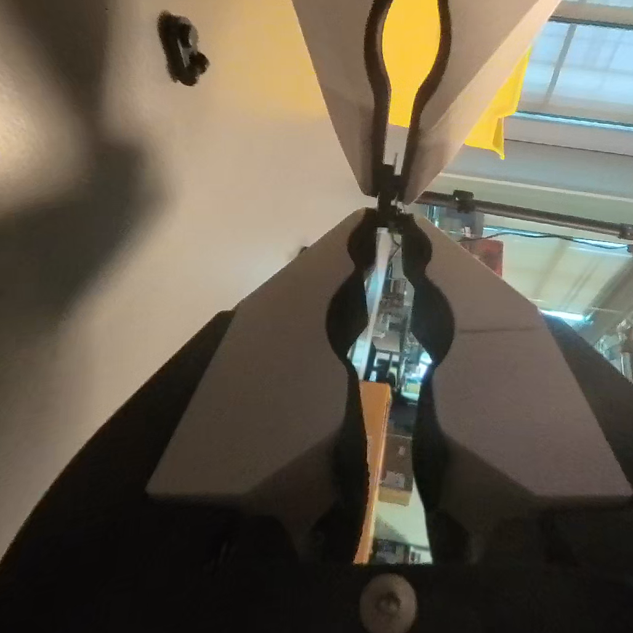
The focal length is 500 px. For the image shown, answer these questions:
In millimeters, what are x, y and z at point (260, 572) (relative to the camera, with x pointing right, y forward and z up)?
(-5, 58, -27)

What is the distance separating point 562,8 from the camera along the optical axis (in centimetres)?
249.9

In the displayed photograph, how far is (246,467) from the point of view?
7.3 centimetres

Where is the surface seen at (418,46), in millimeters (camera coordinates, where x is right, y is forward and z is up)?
(61, 269, 160)

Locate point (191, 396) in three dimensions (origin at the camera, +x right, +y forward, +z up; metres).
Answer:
(-0.019, 0.085, -0.012)

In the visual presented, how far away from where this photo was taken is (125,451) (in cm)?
7.8

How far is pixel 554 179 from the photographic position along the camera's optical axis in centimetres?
319.3

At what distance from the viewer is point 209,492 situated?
7.1 cm

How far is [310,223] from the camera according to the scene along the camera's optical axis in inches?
10.28

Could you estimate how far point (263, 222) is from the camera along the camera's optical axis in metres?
0.194

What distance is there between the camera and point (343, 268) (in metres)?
0.107

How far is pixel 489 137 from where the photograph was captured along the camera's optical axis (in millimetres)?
292

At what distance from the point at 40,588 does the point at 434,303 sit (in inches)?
2.81
